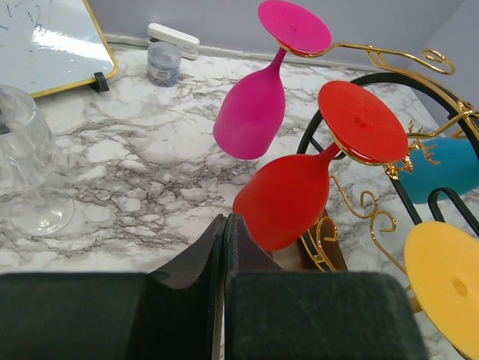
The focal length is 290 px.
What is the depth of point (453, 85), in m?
0.803
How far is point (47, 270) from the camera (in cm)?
33.5
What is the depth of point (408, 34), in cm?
80.8
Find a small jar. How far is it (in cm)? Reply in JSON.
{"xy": [163, 54], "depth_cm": 52.7}
